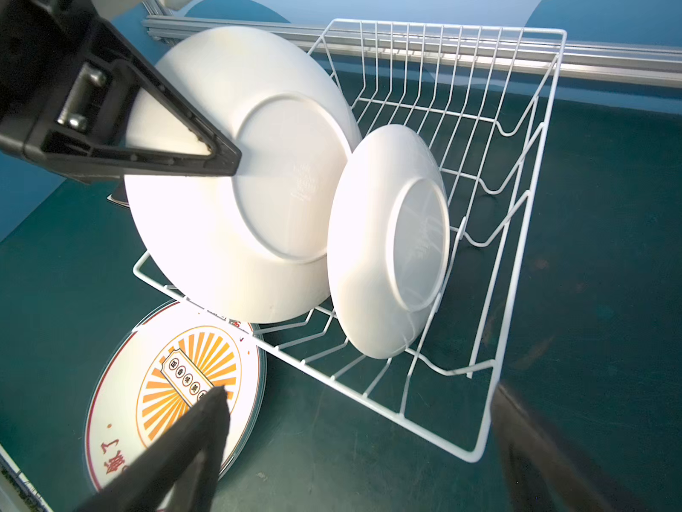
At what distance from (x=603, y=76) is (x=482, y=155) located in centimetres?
16.3

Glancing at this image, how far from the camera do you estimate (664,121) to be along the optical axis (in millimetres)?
363

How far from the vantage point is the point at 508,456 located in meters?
0.086

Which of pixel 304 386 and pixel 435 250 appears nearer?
pixel 435 250

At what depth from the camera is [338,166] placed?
0.219m

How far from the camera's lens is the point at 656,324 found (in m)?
0.275

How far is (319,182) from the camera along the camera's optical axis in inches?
8.23

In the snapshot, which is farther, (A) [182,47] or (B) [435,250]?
(B) [435,250]

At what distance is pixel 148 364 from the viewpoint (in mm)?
357

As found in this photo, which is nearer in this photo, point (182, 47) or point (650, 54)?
point (182, 47)

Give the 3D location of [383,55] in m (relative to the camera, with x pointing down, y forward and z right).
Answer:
(-0.311, 0.448, 0.071)

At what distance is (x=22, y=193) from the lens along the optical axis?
1.838 feet

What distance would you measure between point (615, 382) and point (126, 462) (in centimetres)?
47.9

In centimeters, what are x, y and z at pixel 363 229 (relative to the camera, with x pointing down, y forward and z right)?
(-1.9, 20.4, 1.7)

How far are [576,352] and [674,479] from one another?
0.326 feet

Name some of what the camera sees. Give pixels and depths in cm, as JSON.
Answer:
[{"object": "smaller white round plate", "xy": [384, 248], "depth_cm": 21.4}, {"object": "larger white round plate", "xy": [226, 231], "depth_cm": 17.0}]

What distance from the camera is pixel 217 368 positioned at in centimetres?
33.8
